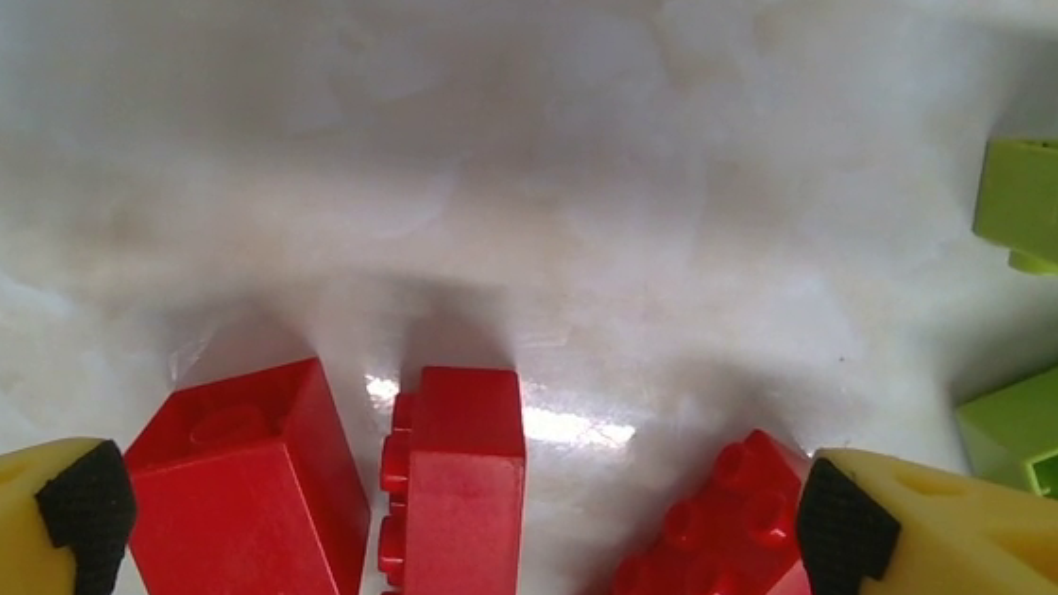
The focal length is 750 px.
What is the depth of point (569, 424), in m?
0.152
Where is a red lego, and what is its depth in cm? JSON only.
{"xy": [454, 463], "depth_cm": 12.0}
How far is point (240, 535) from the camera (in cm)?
12.2
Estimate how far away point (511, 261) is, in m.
0.144
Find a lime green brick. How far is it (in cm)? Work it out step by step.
Position in the image: (1024, 203)
Edges: (1023, 140), (1023, 269)
Span in the image = 269 - 140 = 129 px
True span ≈ 2.4 cm
Distance = focal length * true span / span in the image = 750 * 2.4 / 129 = 14.0 cm
